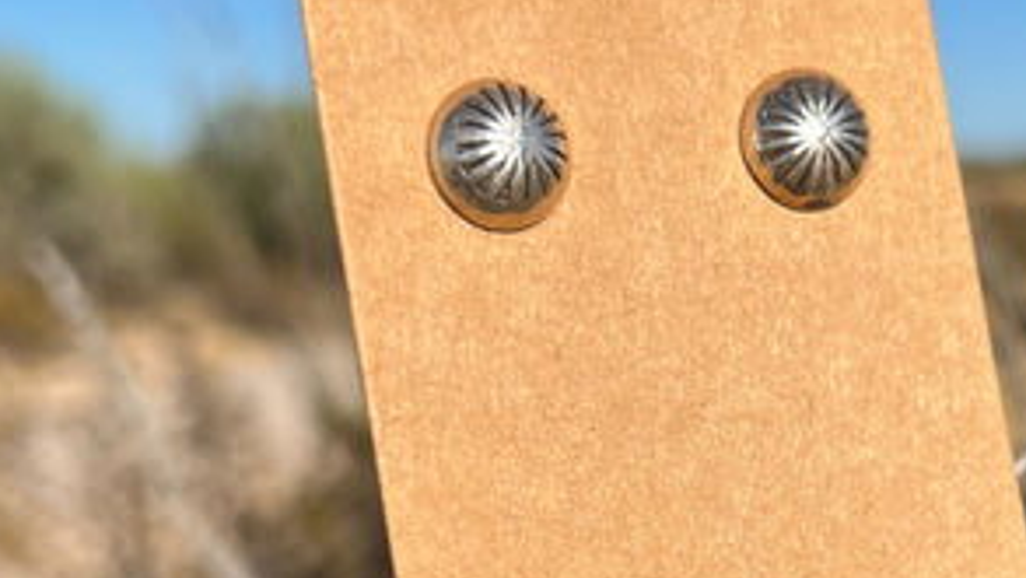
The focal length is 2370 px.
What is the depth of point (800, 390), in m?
0.183
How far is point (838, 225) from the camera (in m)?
0.185
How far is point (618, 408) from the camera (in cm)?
17.8
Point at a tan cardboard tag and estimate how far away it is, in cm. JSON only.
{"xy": [677, 401], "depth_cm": 17.9}
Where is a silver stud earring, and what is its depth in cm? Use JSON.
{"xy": [498, 155], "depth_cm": 17.1}
